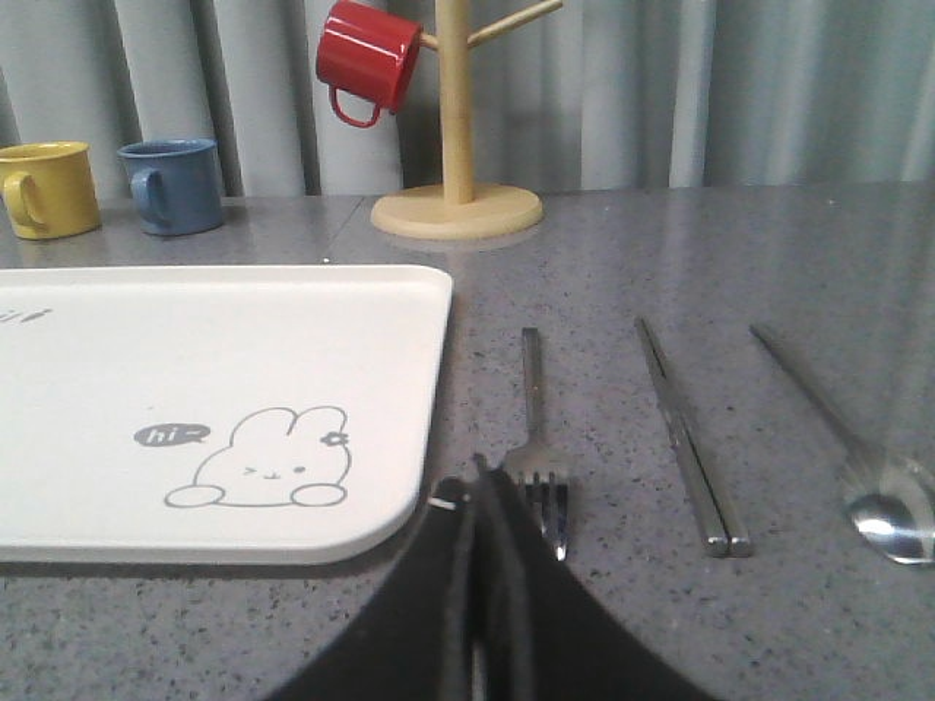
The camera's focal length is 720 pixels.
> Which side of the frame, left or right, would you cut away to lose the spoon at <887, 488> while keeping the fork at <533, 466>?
right
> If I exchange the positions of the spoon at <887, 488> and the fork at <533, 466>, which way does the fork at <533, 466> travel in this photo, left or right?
right
